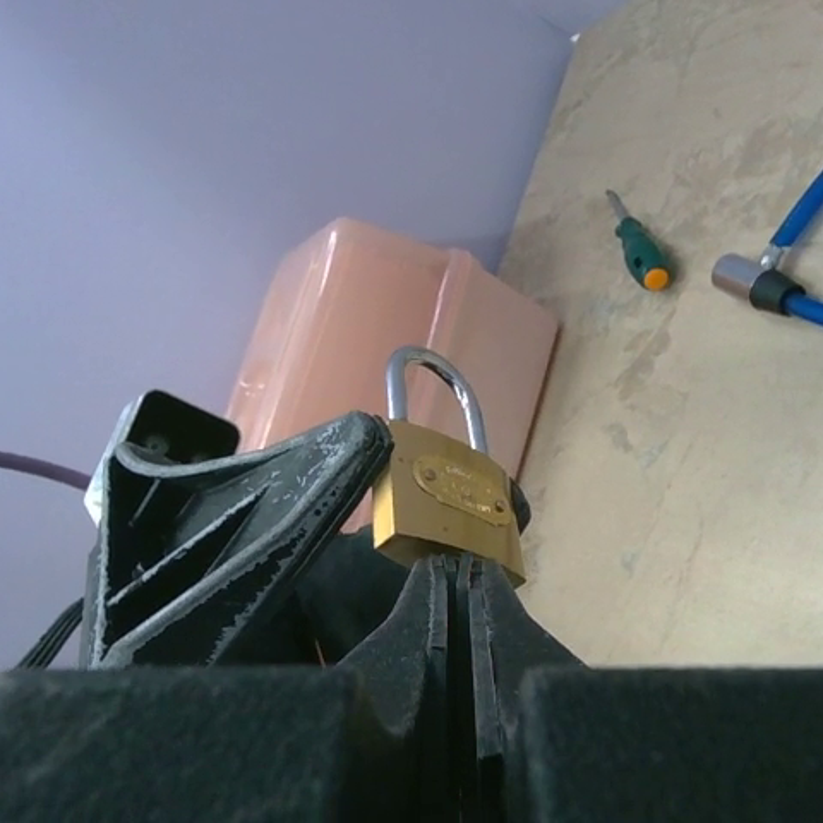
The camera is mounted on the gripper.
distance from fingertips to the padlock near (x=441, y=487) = 1.8 cm
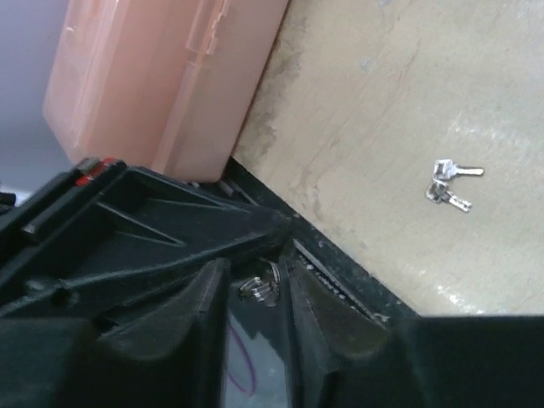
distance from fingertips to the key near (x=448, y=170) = 27.8 cm
